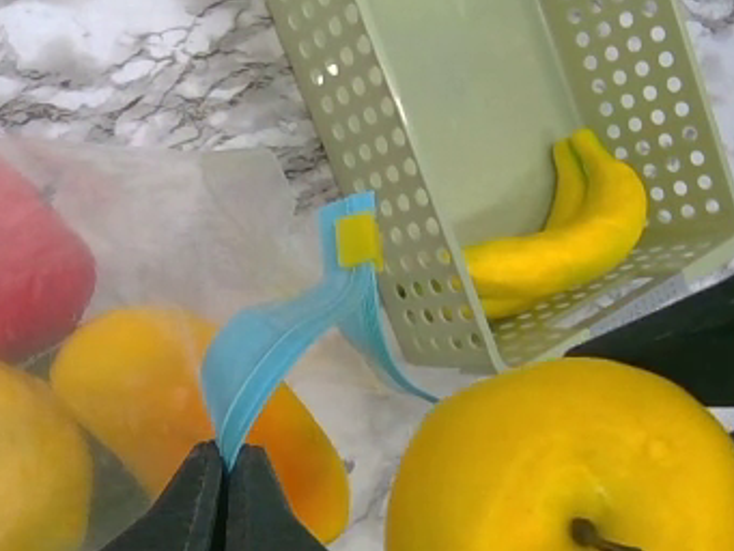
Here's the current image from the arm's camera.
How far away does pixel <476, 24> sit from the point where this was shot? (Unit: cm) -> 53.0 cm.
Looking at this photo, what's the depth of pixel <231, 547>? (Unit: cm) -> 9.3 cm.
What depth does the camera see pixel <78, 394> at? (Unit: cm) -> 24.6 cm.
